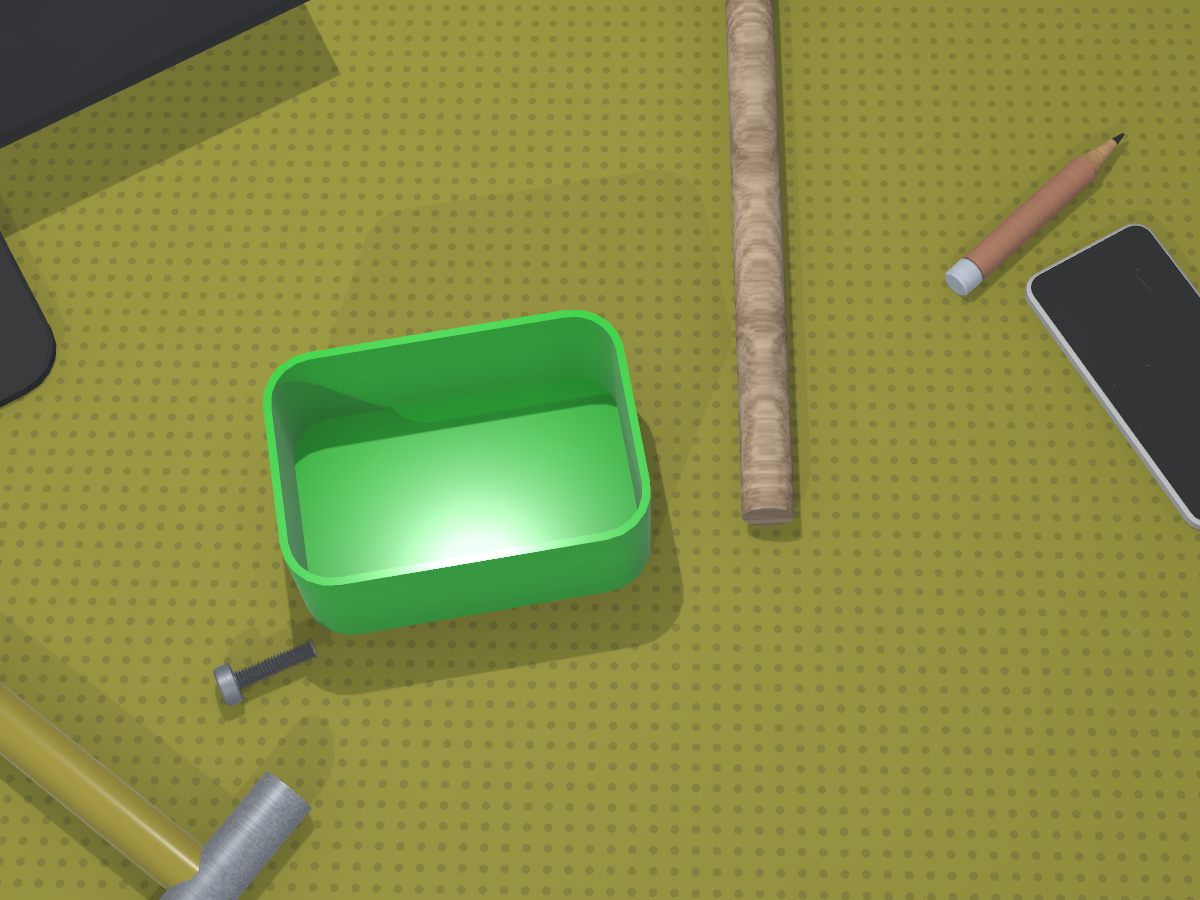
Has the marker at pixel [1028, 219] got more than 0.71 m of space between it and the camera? yes
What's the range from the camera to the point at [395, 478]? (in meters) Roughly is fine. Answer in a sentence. The camera is 1.03 m from the point at [395, 478].
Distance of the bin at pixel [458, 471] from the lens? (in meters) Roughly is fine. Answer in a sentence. The camera is 1.03 m from the bin at pixel [458, 471].
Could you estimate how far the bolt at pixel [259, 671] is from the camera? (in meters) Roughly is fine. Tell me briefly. Maybe 0.98 m.
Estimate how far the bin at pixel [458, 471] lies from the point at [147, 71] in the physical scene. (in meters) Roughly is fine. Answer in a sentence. The distance is about 0.24 m.
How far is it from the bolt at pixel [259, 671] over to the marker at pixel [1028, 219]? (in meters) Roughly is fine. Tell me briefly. About 0.44 m apart.
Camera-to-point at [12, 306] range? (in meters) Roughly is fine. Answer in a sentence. The depth is 1.06 m.
